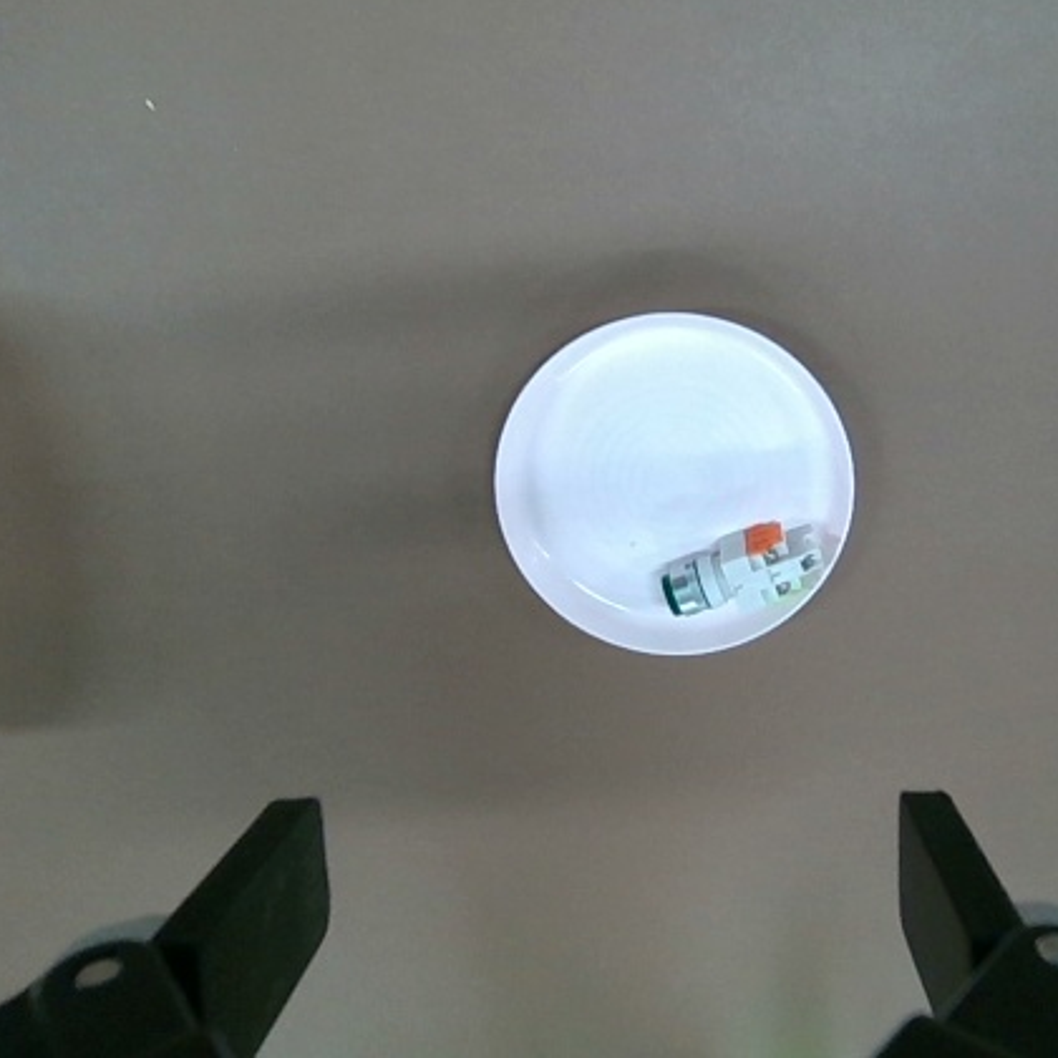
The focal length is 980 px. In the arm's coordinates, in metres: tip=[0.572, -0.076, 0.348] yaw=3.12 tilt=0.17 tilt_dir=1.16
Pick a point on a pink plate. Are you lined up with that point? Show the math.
Pink plate: at (620, 416)
Where the gripper would land: (690, 392)
Error right in the picture ~ -0.036 m
Error up in the picture ~ -0.014 m
Picture right, in the arm's axes = (cos(yaw), sin(yaw)) = (cos(3.12), sin(3.12)) = (-1.000, 0.022)
Picture up, in the arm's axes = (-sin(yaw), cos(yaw)) = (-0.022, -1.000)
Move = error right * picture right + error up * picture up = -0.036 * (-1.000, 0.022) + (-0.014) * (-0.022, -1.000) = (0.036, 0.013) m
New position = tip + move = (0.572, -0.076) + (0.036, 0.013) = (0.608, -0.063) m
Distance to move = sqrt(0.036**2 + 0.013**2) = 0.038 m
Lined up (within 0.02 m)? 0.038 >= 0.02, so no
